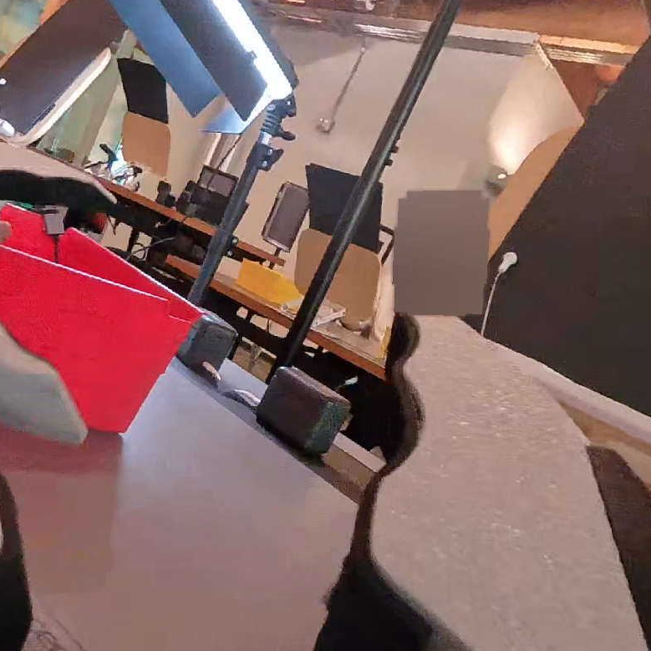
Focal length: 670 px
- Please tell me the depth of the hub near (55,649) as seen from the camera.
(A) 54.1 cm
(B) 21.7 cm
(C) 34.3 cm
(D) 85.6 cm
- (B)
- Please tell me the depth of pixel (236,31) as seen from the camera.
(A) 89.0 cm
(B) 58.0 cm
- (A)
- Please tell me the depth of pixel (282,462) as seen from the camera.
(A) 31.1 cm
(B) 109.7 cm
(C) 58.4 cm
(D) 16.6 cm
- (C)
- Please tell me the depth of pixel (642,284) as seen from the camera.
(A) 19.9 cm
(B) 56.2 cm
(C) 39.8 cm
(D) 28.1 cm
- (B)
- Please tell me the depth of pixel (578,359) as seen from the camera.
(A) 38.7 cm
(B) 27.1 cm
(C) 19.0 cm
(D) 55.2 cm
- (D)
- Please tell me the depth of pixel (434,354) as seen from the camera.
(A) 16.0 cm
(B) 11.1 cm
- (B)
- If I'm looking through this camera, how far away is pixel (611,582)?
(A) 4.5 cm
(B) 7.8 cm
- (B)
